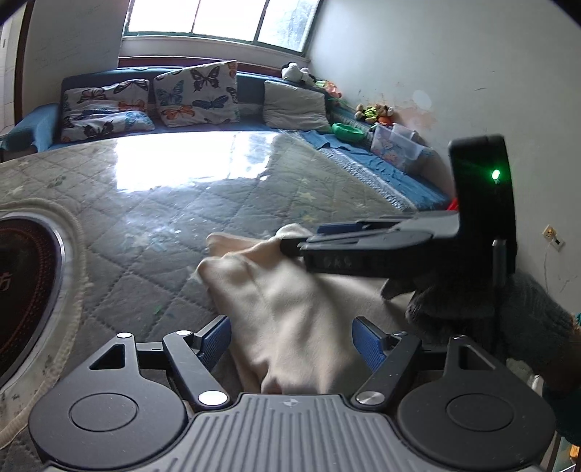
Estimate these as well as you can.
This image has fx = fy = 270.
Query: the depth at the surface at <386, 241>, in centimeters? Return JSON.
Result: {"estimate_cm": 15.6}
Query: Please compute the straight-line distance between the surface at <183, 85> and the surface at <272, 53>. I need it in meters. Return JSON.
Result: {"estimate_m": 1.452}
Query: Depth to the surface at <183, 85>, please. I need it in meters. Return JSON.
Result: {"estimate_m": 1.442}
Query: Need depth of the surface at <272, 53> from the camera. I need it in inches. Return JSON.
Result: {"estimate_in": 91.1}
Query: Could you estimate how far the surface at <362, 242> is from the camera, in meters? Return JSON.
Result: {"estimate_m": 0.166}
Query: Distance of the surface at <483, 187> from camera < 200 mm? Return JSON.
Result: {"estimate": true}
